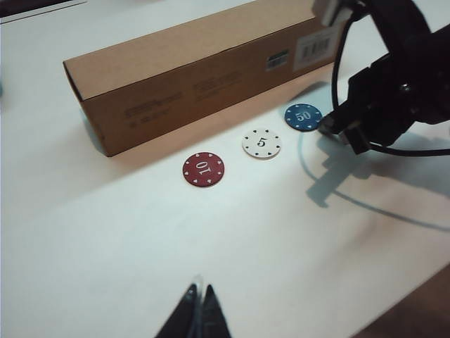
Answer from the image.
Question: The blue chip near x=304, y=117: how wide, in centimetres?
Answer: Around 3.6 centimetres across.

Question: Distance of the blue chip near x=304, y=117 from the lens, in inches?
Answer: Somewhere near 13.0 inches.

